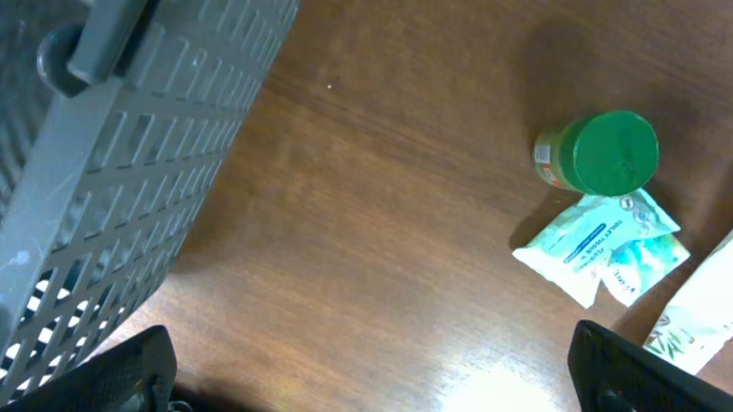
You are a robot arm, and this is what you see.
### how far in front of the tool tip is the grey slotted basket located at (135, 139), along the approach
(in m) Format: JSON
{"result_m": 0.105}

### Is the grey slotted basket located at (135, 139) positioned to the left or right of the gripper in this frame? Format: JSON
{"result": "left"}

